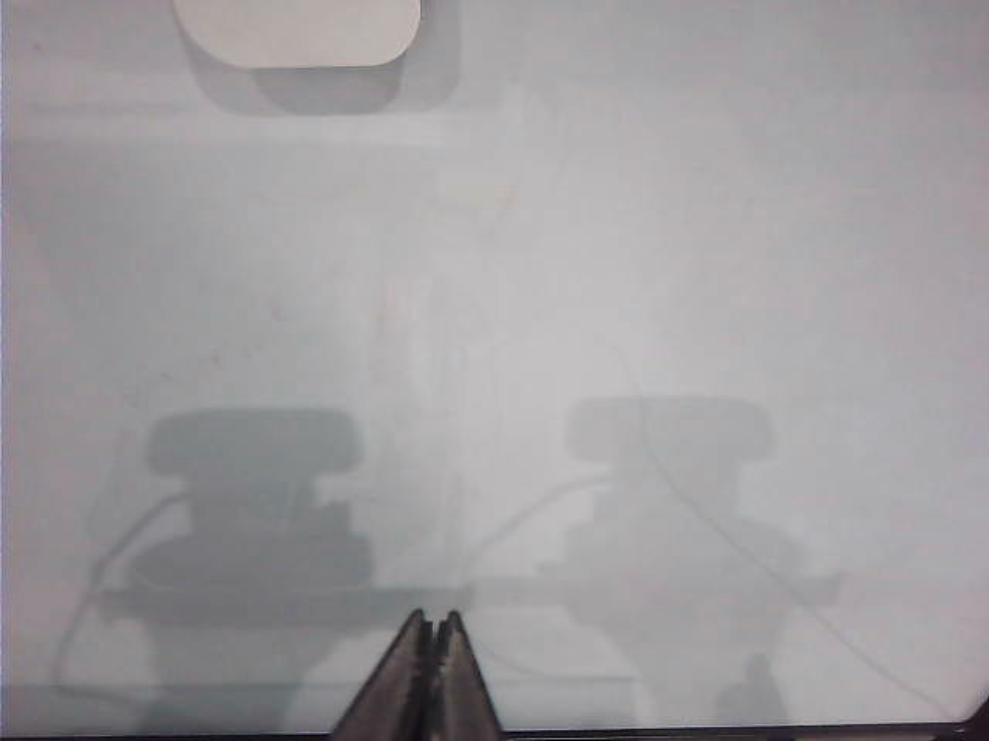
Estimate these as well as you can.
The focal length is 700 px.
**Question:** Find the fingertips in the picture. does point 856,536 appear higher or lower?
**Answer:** higher

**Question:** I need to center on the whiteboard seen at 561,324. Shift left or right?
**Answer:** right

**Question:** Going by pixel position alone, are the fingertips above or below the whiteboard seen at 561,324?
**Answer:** below

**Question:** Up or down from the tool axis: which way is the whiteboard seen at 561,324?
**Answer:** down

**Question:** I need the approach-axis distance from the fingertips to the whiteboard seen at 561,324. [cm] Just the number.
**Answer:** 14.5

